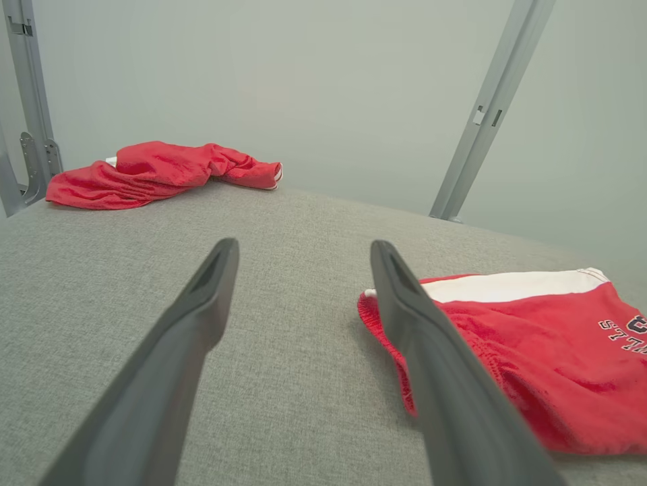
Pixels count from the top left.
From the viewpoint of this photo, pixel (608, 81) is 0.659 meters away.
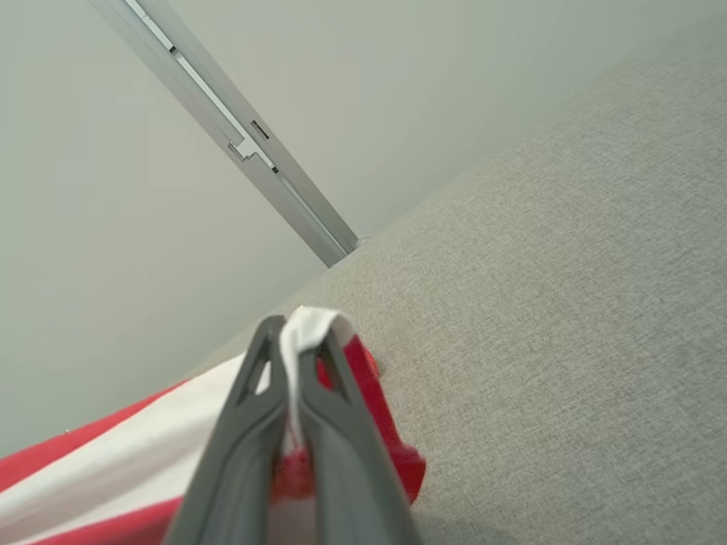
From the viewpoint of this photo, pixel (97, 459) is 0.106 meters away.
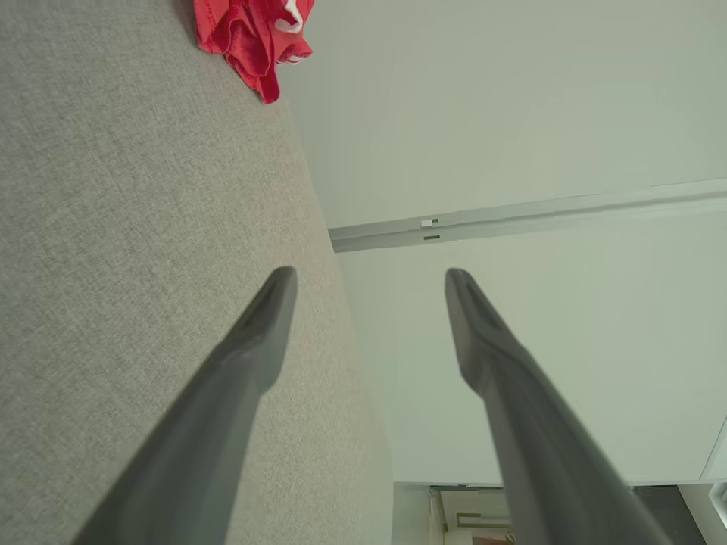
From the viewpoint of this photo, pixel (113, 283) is 0.162 meters away.
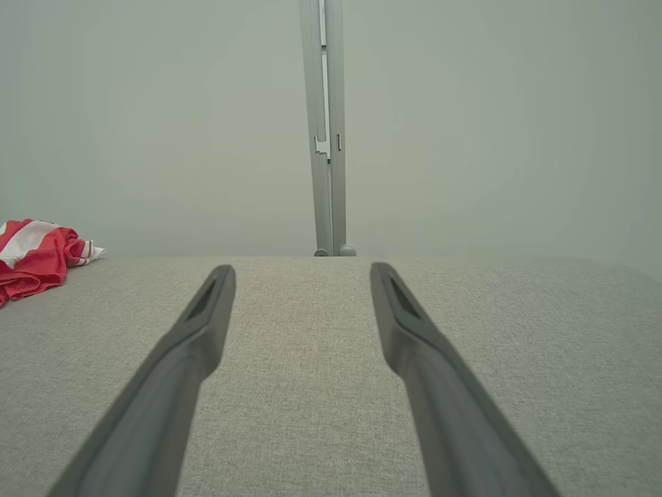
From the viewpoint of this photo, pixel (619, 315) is 0.365 meters away.
